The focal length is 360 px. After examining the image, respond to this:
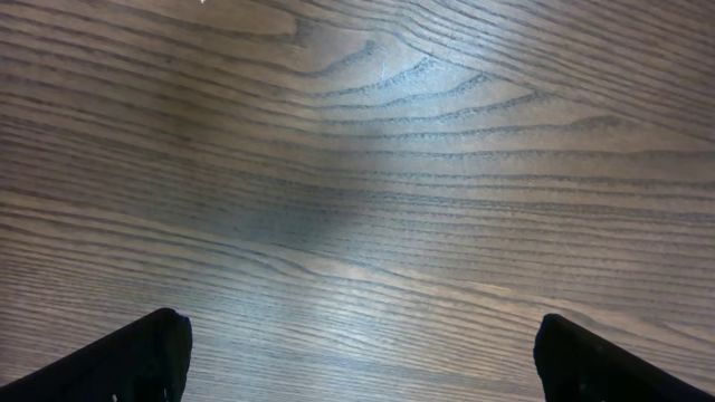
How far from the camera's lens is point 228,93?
183 mm

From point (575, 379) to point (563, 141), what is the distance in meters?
0.16

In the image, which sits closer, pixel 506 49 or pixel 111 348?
pixel 111 348

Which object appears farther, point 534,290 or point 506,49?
point 534,290

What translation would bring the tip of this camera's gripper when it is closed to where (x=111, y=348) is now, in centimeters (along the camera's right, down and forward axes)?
(-4.7, -0.5, -2.5)

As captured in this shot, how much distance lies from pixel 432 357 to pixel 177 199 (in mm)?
192

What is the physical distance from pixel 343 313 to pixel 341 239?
51mm

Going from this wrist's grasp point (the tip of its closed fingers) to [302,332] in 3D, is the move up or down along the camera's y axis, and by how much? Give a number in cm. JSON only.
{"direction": "down", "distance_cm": 5.0}

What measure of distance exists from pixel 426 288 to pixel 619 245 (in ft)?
0.42

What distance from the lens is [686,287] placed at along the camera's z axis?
0.25 meters

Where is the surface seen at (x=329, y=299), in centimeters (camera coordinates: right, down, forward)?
(-1.9, 6.1, 22.6)

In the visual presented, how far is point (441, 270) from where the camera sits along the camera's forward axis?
0.23 m

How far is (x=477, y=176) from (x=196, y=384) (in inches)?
8.85

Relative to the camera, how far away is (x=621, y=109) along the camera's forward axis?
0.667 feet

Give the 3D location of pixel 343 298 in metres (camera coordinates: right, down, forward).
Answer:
(-0.010, 0.060, 0.227)

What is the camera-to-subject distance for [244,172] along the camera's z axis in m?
0.20

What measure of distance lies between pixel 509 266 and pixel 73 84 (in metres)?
0.26

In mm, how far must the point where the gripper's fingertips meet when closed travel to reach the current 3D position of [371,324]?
147

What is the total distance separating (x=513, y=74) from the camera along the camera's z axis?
0.630 ft

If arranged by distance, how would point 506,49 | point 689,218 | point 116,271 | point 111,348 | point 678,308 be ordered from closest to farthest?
point 111,348
point 506,49
point 116,271
point 689,218
point 678,308

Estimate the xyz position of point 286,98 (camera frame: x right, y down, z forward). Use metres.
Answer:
(-0.037, -0.053, 0.187)

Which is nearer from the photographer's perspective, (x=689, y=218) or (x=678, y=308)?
(x=689, y=218)

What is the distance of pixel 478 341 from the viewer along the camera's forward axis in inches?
9.72

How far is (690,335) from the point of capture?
262 mm

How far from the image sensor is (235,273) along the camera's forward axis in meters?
0.21

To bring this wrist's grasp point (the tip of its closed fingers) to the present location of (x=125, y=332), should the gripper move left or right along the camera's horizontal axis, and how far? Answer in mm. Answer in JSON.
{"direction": "left", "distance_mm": 49}

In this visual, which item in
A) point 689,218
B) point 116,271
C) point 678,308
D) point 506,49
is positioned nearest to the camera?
point 506,49
